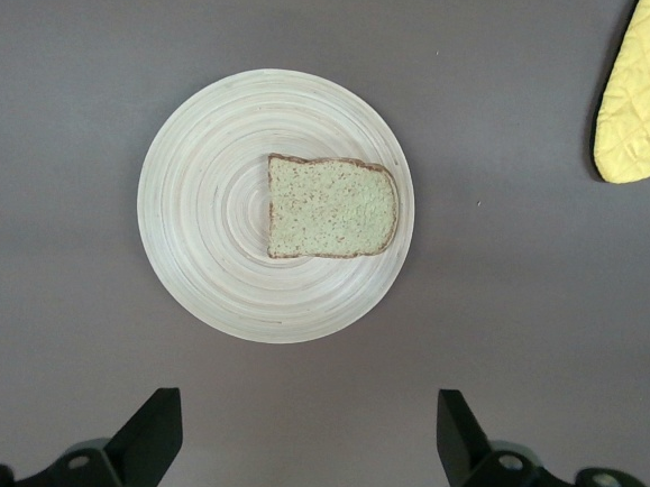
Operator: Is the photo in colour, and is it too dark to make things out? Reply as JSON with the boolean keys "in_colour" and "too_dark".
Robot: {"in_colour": true, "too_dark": false}
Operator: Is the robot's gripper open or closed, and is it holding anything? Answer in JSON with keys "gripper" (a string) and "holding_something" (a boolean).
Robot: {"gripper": "open", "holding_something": false}
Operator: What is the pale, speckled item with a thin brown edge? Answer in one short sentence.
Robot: It is a slice of bread.
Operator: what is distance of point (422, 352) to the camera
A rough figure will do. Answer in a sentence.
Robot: The distance from the camera to point (422, 352) is 568 mm.
